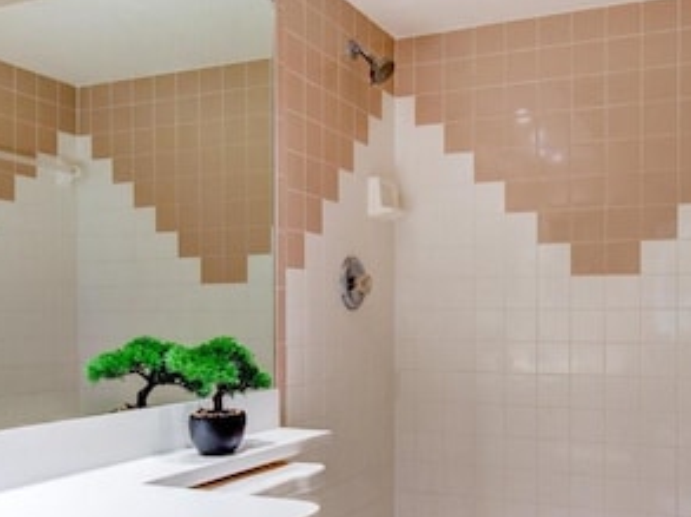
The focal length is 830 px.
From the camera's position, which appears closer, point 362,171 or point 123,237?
point 123,237

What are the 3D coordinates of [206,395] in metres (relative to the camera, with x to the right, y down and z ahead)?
(-0.33, 0.32, 1.89)

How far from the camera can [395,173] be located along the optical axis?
3161 millimetres

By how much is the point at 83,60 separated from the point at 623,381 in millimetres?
1981

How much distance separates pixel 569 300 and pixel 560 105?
673 millimetres

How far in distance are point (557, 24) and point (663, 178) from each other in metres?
0.65

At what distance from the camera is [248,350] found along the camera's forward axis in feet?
6.87

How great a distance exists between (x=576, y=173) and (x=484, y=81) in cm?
47

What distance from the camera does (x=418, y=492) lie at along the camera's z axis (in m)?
3.04

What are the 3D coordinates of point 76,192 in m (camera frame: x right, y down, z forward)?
(-0.57, -0.13, 1.76)

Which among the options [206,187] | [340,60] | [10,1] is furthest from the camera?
[340,60]

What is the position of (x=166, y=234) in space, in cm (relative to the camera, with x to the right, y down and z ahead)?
(-43, -5, 200)

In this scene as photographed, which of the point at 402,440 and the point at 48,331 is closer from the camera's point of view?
the point at 48,331

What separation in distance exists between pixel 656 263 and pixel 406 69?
1.15 m

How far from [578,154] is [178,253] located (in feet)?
5.05

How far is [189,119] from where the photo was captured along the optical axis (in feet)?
6.87

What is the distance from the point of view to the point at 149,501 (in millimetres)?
1306

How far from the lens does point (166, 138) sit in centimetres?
203

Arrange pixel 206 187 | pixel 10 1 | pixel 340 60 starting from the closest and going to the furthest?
pixel 10 1, pixel 206 187, pixel 340 60

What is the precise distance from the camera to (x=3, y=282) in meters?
1.56

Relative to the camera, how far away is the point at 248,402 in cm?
216

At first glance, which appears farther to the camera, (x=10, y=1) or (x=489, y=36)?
(x=489, y=36)

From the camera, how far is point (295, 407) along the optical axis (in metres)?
2.38
